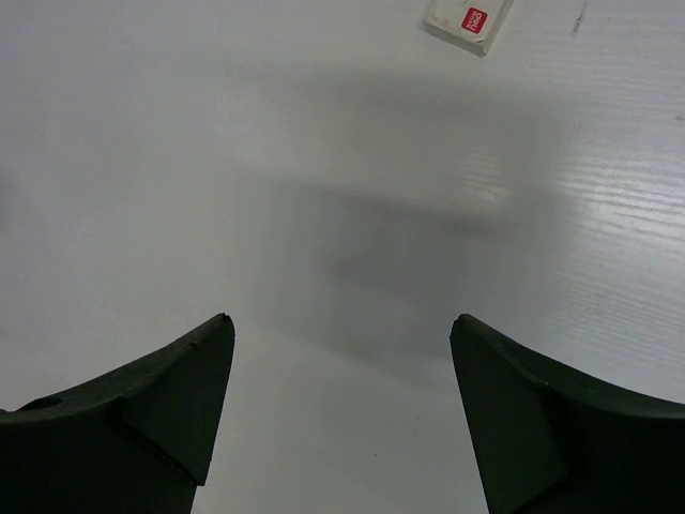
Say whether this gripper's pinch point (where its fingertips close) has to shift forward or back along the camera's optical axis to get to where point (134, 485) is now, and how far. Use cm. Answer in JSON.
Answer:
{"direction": "back", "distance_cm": 7.0}

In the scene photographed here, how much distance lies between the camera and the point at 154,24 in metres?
0.25

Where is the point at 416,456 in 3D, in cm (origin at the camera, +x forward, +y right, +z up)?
(24.3, 3.9, -11.3)

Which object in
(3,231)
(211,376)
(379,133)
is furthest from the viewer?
(3,231)

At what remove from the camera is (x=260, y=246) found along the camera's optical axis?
25.5 centimetres

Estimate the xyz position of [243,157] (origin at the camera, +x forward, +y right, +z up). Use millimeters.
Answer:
(247, -63, 61)

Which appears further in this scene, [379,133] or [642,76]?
[379,133]

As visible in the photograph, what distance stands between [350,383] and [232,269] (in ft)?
0.33

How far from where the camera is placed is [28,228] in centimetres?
33.3

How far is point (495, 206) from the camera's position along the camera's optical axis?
0.661 feet

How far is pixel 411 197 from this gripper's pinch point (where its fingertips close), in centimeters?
9.2

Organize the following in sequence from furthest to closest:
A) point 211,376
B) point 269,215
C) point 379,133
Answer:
point 269,215
point 379,133
point 211,376

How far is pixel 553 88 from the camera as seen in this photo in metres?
0.18

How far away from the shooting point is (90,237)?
30.9 centimetres

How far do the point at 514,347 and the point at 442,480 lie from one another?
0.17m

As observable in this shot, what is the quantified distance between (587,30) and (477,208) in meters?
0.09

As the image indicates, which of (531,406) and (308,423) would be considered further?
(308,423)

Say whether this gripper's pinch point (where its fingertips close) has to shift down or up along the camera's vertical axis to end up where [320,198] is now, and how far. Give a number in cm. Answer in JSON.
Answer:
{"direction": "up", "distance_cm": 5.7}

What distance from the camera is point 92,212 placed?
30.3 cm

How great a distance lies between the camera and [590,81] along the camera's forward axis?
17.8cm

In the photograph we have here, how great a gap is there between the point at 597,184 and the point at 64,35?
1.109 feet

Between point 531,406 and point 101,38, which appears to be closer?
point 531,406

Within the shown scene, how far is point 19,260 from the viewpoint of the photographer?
34.5 cm

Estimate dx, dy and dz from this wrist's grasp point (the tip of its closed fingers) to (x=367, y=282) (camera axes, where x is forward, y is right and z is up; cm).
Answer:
(8.4, 1.2, 1.1)

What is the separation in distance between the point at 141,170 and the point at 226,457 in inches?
8.21

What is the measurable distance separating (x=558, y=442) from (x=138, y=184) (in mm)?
286

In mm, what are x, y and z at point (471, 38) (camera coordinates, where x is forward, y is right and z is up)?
(179, 52, 96)
